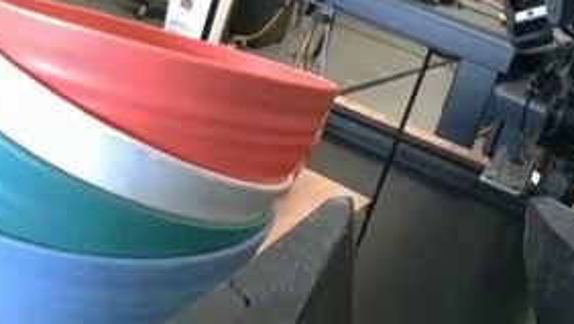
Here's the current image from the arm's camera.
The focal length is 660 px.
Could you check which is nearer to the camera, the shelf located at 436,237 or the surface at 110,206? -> The surface at 110,206.
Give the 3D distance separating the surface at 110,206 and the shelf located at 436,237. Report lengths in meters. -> 0.436 meters.
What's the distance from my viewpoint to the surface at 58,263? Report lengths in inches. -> 9.3 inches.
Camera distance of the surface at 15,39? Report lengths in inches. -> 8.7 inches.
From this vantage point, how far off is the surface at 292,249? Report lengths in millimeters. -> 86 millimeters.
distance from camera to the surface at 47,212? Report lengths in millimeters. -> 229 millimeters.
